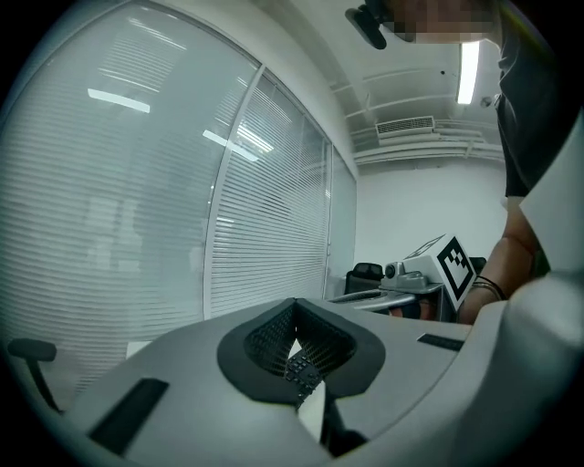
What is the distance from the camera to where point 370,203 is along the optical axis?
6.614 ft

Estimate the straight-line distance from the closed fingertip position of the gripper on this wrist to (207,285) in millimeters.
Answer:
505

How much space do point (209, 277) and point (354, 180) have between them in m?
2.30

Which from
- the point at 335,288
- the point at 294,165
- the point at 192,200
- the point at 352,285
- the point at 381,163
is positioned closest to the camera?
the point at 192,200

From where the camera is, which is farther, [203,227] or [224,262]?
[224,262]

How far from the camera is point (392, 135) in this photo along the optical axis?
4.780ft

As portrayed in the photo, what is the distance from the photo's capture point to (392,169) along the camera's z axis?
189.7cm

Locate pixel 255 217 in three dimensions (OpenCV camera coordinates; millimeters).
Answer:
(-183, -78, 654)

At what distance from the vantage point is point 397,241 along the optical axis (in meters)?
1.76

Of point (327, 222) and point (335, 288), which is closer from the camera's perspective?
point (327, 222)

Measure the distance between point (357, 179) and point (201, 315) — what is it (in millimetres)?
2544

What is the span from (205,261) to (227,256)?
0.319 feet

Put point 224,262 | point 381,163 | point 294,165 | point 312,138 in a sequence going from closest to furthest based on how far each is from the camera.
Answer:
point 224,262 < point 294,165 < point 312,138 < point 381,163

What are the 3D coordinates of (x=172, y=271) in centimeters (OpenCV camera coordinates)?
(-41.5, 13.0, 37.2)

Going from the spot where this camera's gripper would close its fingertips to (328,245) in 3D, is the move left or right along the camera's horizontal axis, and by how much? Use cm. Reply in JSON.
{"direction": "right", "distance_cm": 31.9}

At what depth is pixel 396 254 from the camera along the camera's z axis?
1741mm

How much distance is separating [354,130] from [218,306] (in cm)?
285.1

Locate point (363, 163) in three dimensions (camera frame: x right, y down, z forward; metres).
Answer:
(1.173, -1.172, 2.019)

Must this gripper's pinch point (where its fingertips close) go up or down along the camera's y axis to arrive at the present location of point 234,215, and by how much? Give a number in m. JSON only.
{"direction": "up", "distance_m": 0.130}

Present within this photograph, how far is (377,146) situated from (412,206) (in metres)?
1.15

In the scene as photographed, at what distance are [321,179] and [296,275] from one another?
856 mm

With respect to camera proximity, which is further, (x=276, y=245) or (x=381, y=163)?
(x=381, y=163)

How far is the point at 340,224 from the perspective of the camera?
153.3 centimetres

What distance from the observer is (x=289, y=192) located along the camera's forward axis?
2.773ft

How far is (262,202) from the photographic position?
2.236 ft

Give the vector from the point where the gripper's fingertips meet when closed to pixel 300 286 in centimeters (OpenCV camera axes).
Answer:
(4.4, 33.4, 84.7)

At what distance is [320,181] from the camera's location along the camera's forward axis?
3.812 feet
